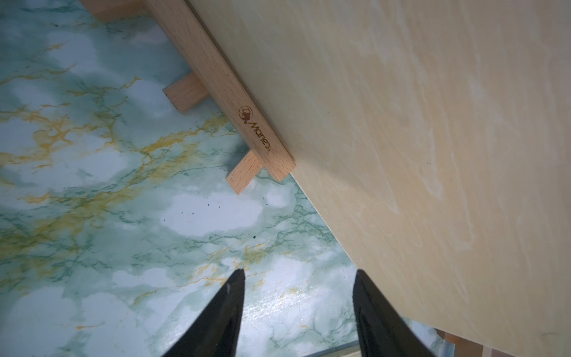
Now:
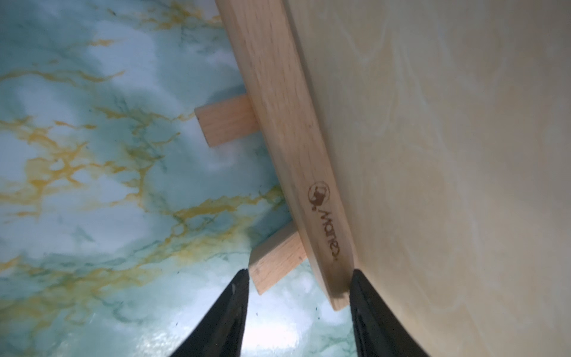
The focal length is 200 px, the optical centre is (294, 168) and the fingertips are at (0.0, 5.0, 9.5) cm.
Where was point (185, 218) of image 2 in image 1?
[149, 152]
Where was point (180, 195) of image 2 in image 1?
[141, 138]
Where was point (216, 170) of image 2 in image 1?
[160, 116]
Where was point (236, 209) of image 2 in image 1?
[183, 140]
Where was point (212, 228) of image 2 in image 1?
[170, 155]
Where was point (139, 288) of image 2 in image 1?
[131, 200]
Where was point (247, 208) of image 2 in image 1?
[191, 138]
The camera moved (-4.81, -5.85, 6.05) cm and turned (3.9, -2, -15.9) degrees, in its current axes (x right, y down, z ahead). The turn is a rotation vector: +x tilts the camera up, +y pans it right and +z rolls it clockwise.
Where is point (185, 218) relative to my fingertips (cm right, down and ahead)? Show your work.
Same point in image 1: (149, 152)
Lens distortion: small
Corrected for the turn = (149, 152) rotated by (-3.9, 2, 15.9) degrees = (168, 129)
Disparity in y = 129 − 218 = -89 px
Pixels from centre = 129 − 168 = -39 px
Depth = (focal length × move down − pixels from centre × move ahead) ÷ disparity = (200 × (-5.85) − (-39) × 6.05) ÷ (-89) = (-1170 − (-235.95)) ÷ (-89) = -934.05 ÷ (-89) = 10.5 cm
Right of the camera = (x − centre x) × depth ÷ focal length = (185 − 294) × 10.5 ÷ 200 = -5.7 cm
Down from the camera = (y − centre y) × depth ÷ focal length = (218 − 168) × 10.5 ÷ 200 = 2.6 cm
Offset = (right, down, depth) − fingertips = (-5.7, 2.6, 10.5) − (0.0, 5.0, 9.5) = (-5.7, -2.4, 1.0) cm
Between the fingers? no
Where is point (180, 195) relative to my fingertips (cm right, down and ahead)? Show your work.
Same point in image 1: (141, 138)
Lens distortion: small
Corrected for the turn = (141, 138) rotated by (-3.9, 2, 15.9) degrees = (165, 114)
Disparity in y = 114 − 195 = -81 px
Pixels from centre = 114 − 168 = -54 px
Depth = (focal length × move down − pixels from centre × move ahead) ÷ disparity = (200 × (-5.85) − (-54) × 6.05) ÷ (-81) = (-1170 − (-326.7)) ÷ (-81) = -843.3 ÷ (-81) = 10.4 cm
Right of the camera = (x − centre x) × depth ÷ focal length = (180 − 294) × 10.4 ÷ 200 = -5.9 cm
Down from the camera = (y − centre y) × depth ÷ focal length = (195 − 168) × 10.4 ÷ 200 = 1.4 cm
Offset = (right, down, depth) − fingertips = (-5.9, 1.4, 10.4) − (0.0, 5.0, 9.5) = (-5.9, -3.6, 0.9) cm
Between the fingers? no
